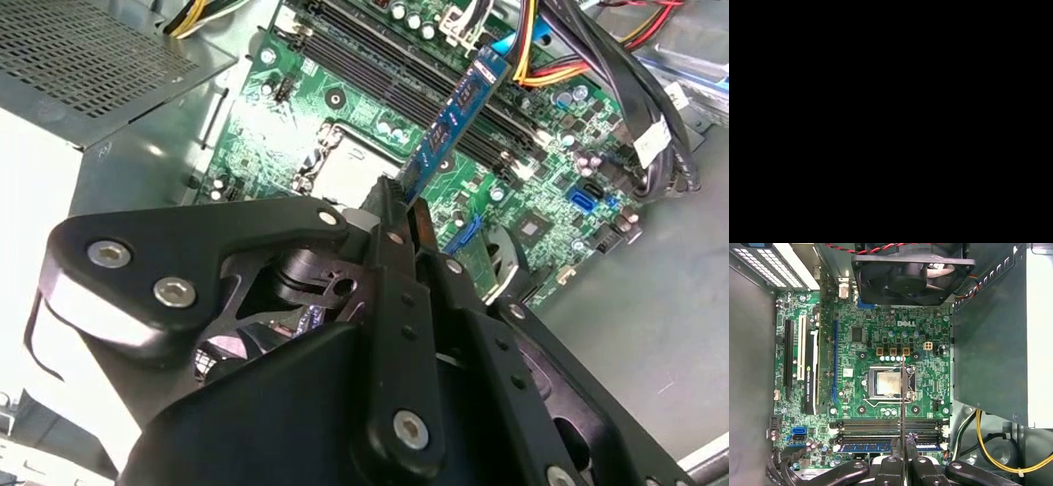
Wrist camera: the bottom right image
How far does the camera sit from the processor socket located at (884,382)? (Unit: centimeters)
27.5 centimeters.
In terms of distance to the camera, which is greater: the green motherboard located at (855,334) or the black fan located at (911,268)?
The green motherboard.
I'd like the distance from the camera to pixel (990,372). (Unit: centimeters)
19.8 centimeters.
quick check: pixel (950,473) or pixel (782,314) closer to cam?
Pixel (950,473).
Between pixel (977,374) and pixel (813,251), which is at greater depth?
Pixel (977,374).
